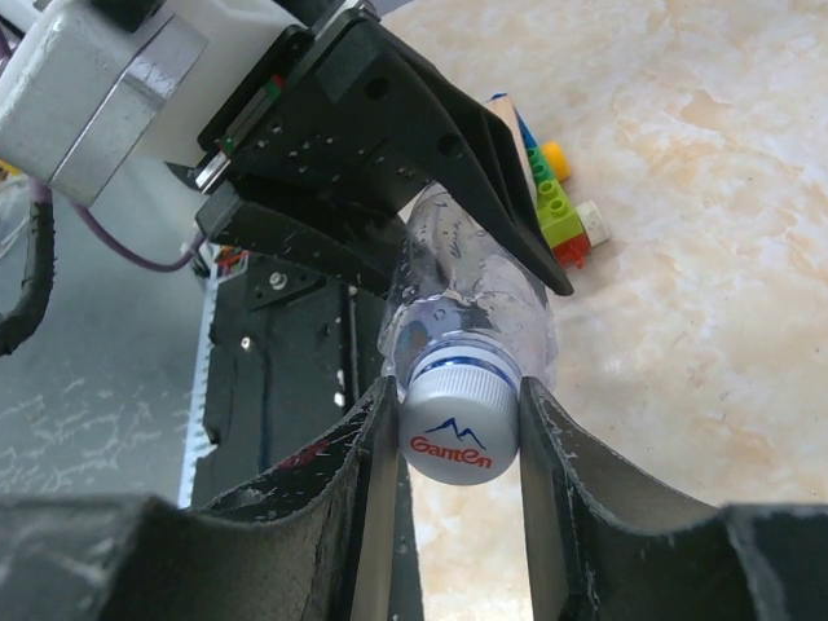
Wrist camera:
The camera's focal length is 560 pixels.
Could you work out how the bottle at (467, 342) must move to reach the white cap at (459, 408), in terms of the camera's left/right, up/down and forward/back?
Left by 0.2 cm; down by 1.5 cm; back by 1.8 cm.
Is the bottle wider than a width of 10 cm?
No.
